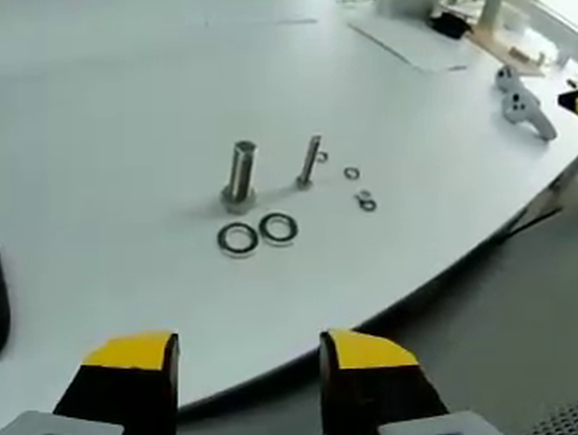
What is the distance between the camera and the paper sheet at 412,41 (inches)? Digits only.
29.5

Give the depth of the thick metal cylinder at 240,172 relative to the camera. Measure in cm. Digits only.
30.8

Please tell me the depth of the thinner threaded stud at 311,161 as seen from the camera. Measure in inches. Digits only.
14.0

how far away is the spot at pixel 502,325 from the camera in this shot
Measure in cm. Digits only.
30.8

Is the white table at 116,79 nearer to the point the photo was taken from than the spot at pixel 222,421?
No

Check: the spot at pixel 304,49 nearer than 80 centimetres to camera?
Yes

